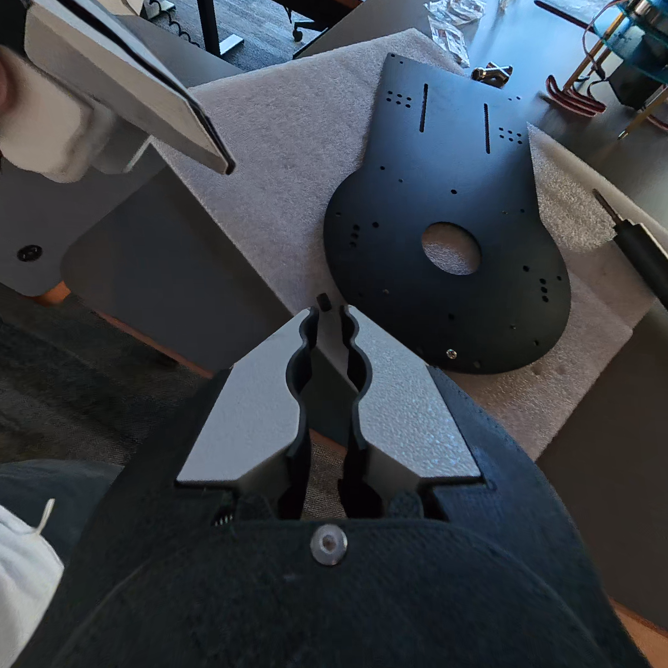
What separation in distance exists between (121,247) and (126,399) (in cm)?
115.4

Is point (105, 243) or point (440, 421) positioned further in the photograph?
point (105, 243)

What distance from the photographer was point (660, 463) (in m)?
0.161

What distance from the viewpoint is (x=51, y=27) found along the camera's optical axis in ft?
0.299

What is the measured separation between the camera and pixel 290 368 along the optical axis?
96 mm

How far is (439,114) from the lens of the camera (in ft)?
0.788

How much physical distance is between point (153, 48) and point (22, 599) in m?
1.112

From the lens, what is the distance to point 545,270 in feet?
0.628

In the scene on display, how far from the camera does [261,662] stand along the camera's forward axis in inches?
1.51

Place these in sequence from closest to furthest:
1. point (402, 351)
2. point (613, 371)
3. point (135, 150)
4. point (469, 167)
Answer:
point (402, 351), point (135, 150), point (613, 371), point (469, 167)

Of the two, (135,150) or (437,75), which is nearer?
(135,150)

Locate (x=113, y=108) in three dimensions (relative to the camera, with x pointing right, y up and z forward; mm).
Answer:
(-78, 81, 107)

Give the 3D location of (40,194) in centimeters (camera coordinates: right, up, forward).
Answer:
(-53.8, 25.6, 55.0)

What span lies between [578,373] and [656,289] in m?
0.100

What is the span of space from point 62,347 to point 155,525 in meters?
1.433

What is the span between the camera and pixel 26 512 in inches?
10.51

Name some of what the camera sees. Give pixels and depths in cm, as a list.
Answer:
- grey foam sheet (286, 115): 21.3 cm
- black screwdriver (648, 257): 20.3 cm
- flat black metal plate (440, 211): 19.6 cm

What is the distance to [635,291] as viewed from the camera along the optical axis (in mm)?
206
